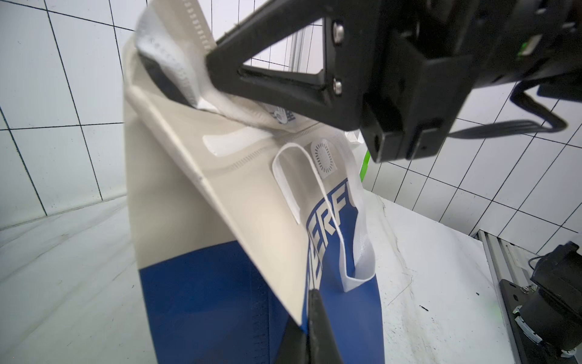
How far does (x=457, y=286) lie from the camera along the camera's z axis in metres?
0.38

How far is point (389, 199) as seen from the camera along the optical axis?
0.69 metres

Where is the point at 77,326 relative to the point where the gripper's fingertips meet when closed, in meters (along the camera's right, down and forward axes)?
(-0.246, 0.096, 0.128)

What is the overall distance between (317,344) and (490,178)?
68.6 centimetres

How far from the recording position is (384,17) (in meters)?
0.07

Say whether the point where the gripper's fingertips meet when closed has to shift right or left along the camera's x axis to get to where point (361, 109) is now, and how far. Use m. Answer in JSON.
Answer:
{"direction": "right", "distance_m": 0.030}

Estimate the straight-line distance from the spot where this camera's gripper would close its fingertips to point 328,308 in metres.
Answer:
0.05

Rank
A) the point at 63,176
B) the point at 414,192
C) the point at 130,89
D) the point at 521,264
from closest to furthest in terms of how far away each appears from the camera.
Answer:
the point at 130,89, the point at 63,176, the point at 521,264, the point at 414,192

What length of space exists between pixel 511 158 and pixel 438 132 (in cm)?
62.4

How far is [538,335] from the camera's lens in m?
0.31

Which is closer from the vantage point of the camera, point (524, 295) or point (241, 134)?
point (241, 134)

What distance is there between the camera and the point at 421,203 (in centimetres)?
64.6

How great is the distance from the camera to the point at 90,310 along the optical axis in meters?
0.24

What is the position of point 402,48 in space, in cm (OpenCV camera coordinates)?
(3.7, -4.7, 7.6)

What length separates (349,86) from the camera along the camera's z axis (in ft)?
0.31

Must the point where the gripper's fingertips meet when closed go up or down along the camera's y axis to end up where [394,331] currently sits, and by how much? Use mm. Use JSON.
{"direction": "down", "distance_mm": 145}

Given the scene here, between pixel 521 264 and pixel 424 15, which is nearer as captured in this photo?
pixel 424 15

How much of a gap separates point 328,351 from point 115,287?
13.07 inches

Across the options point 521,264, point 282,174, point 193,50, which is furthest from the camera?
point 521,264

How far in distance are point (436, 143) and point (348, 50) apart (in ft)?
0.18

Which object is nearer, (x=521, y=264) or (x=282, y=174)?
(x=282, y=174)

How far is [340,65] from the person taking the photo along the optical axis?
89 millimetres

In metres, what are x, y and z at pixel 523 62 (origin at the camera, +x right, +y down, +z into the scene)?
(0.092, -0.047, 0.085)

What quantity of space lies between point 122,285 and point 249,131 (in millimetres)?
302

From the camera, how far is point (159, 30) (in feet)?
0.26

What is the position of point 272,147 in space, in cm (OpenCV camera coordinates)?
(-1.7, -1.9, 12.1)

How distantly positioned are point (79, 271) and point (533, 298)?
67.0 cm
